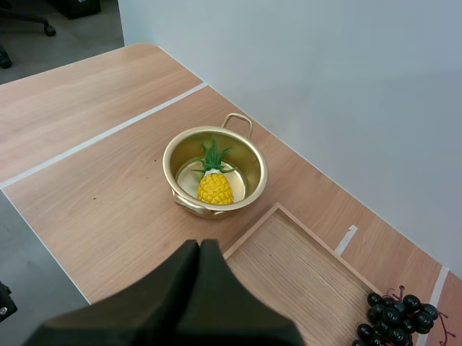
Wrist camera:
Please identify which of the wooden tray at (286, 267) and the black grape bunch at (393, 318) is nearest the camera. black grape bunch
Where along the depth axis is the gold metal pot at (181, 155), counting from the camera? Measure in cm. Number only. 47.6
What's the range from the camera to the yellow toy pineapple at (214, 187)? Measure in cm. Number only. 42.6
